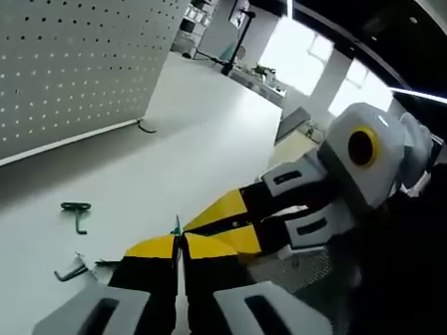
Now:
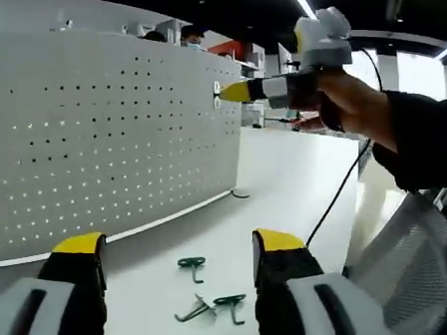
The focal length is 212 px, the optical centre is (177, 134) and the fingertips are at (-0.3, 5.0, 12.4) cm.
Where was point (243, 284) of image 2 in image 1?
[128, 244]
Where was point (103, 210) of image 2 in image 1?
[4, 128]
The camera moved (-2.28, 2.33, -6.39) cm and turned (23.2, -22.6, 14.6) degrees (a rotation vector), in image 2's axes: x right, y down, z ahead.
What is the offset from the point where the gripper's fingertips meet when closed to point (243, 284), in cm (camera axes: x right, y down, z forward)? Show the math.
Same point in image 1: (128, 244)
Lens distortion: too large to triangulate
Depth by eye: about 24.4 cm
Right of the camera: about 9.8 cm
Down from the camera: about 22.3 cm
Offset = (right, down, depth) - fingertips = (9.8, 22.3, 24.4) - (-0.3, 5.0, 12.4) = (10.1, 17.3, 12.0) cm
If I closed now, would that point be between the fingertips? no
